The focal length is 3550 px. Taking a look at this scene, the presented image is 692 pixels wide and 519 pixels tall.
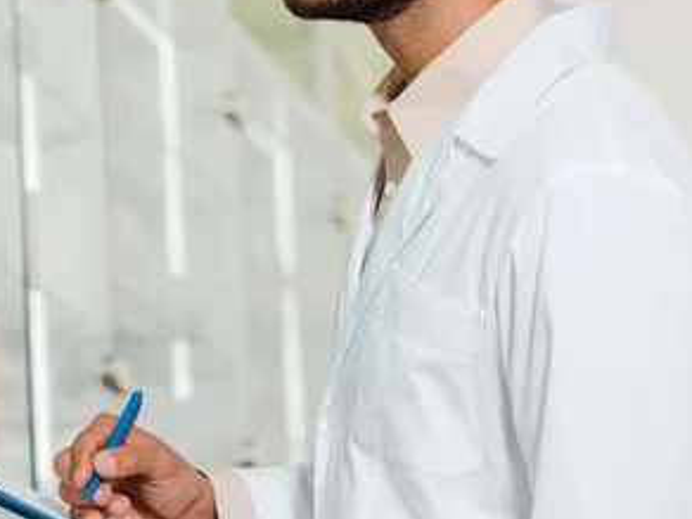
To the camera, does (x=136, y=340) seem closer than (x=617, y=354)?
No

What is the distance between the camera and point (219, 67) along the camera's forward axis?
5894mm

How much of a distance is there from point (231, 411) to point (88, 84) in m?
0.91

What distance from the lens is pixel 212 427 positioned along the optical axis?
222 inches

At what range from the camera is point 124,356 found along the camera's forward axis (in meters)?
5.11

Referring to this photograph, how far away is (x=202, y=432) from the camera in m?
5.57

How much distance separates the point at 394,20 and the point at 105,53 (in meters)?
2.45

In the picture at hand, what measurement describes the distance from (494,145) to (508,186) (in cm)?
6

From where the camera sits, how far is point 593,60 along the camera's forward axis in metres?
2.63

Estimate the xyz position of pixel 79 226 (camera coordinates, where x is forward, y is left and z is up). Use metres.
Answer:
(4.93, 0.37, 0.05)

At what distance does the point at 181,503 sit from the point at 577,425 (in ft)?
1.88

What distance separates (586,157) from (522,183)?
0.16ft

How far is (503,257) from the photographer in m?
2.43

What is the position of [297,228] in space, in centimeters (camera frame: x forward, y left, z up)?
(652, 9, 6)

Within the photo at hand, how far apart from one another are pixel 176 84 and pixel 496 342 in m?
3.23

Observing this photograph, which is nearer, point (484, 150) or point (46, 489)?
point (484, 150)

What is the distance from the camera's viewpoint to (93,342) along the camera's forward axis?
4.94m

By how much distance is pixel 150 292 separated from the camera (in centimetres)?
530

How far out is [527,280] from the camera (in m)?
2.40

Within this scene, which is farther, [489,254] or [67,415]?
[67,415]

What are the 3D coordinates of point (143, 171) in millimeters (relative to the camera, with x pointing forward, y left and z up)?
(5341, 305, 132)
